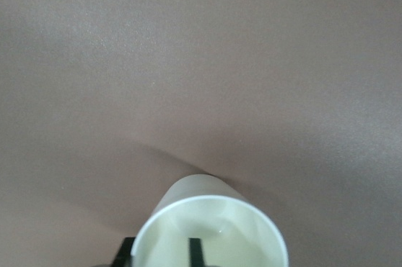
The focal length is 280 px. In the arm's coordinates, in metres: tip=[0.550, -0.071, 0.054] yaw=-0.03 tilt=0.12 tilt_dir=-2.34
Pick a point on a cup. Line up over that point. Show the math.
Cup: at (234, 227)
Where the gripper would land: (165, 251)
Offset right in the picture ~ 0.047 m
Offset up in the picture ~ 0.004 m
Picture right, in the arm's axes = (cos(yaw), sin(yaw)) = (cos(-0.03), sin(-0.03)) = (1.000, -0.030)
Picture up, in the arm's axes = (-sin(yaw), cos(yaw)) = (0.030, 1.000)
Move = offset right * picture right + offset up * picture up = 0.047 * (1.000, -0.030) + 0.004 * (0.030, 1.000) = (0.047, 0.003) m
Goal = tip + move = (0.550, -0.071) + (0.047, 0.003) = (0.597, -0.068) m
Length of the move = sqrt(0.047**2 + 0.003**2) = 0.047 m
Already lined up (within 0.02 m)? 0.047 >= 0.02, so no
